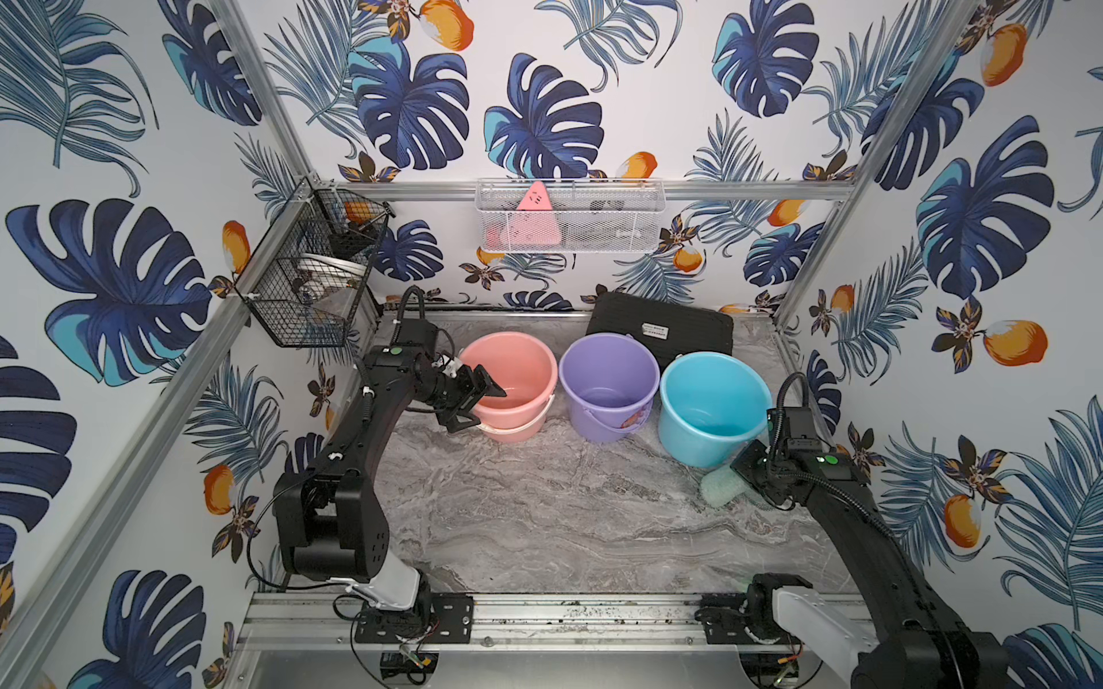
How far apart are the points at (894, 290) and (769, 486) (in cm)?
49.8
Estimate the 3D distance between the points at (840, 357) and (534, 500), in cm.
78.8
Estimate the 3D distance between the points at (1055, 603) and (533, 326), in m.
1.06
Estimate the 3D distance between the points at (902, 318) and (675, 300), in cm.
53.9
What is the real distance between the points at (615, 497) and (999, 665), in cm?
58.6
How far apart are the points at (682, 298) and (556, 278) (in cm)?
37.0
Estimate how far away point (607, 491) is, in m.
0.91
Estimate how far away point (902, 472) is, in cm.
82.9
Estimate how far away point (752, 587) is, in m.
0.69
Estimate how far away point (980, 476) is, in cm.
66.9
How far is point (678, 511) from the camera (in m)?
0.89
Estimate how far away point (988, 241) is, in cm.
66.3
